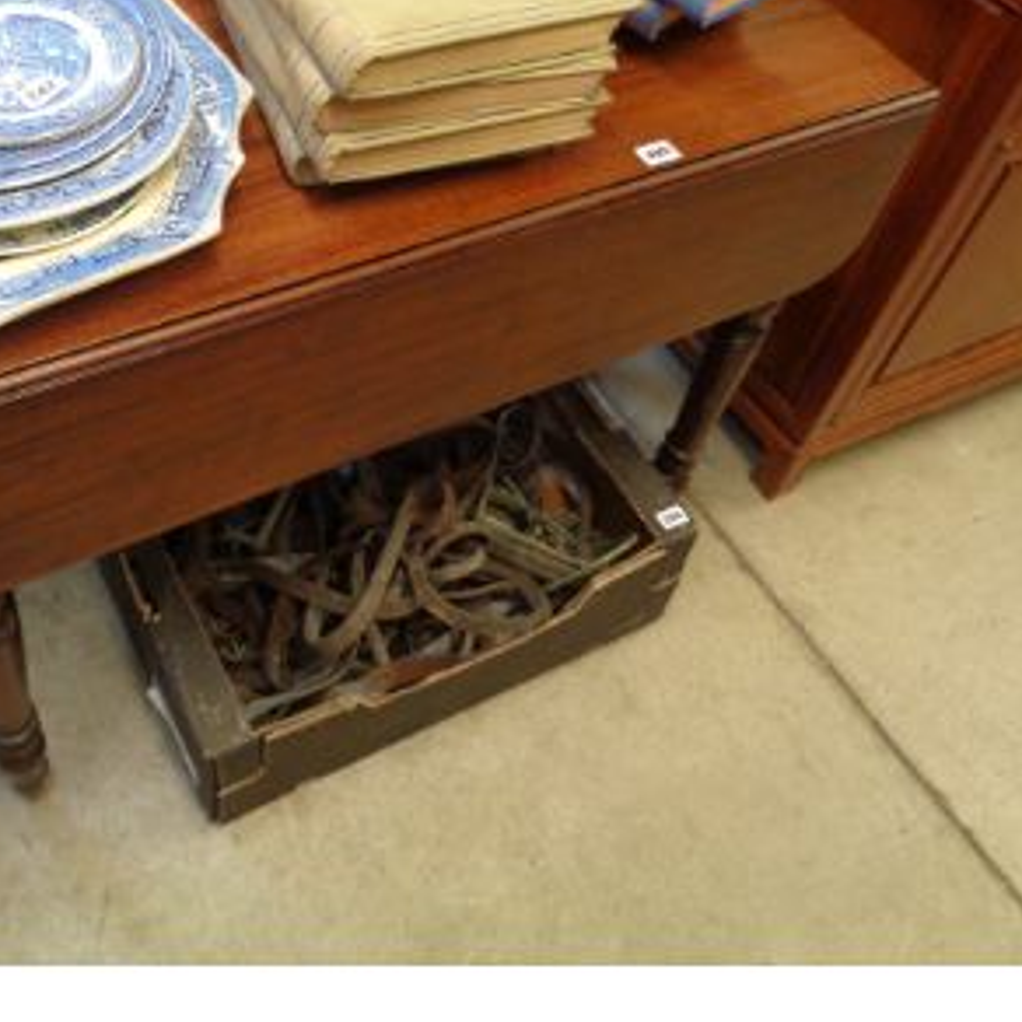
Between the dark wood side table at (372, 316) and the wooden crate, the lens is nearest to the dark wood side table.
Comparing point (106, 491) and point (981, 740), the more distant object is point (981, 740).
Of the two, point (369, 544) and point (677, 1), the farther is point (369, 544).
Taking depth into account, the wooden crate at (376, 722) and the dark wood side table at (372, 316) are 50 cm apart.
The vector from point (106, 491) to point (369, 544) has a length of 47 cm.
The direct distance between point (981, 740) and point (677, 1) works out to 85 cm.
